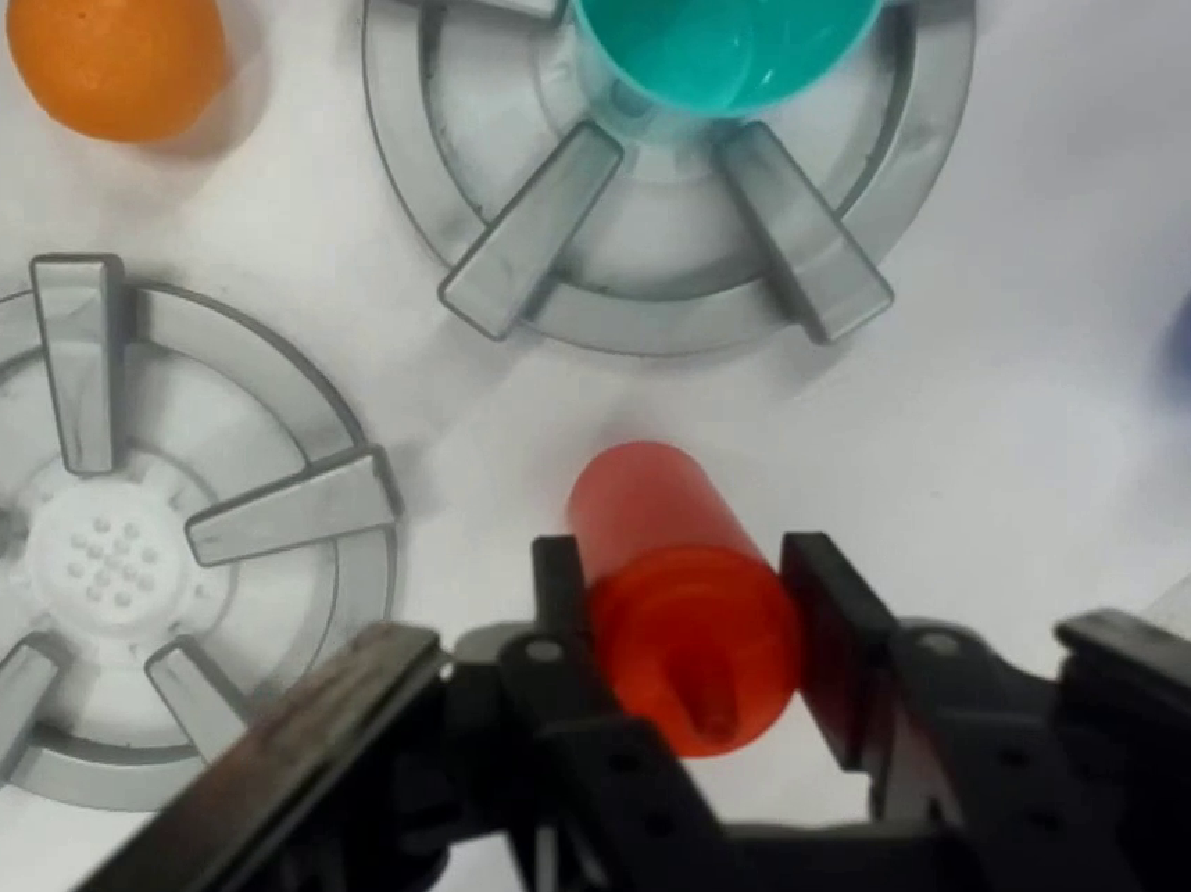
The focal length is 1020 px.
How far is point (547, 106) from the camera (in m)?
0.224
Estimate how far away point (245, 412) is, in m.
0.239
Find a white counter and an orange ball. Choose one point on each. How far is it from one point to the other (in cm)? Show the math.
White counter: pixel (1012, 515), depth ≈ 24.6 cm
Orange ball: pixel (117, 63), depth ≈ 20.0 cm
Difference across the image ≈ 21.8 cm
Depth difference = 24.6 - 20.0 = 4.6 cm
Distance = sqrt(difference across the image^2 + depth difference^2) = sqrt(21.8^2 + 4.6^2) = 22.3 cm
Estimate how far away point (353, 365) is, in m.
0.242
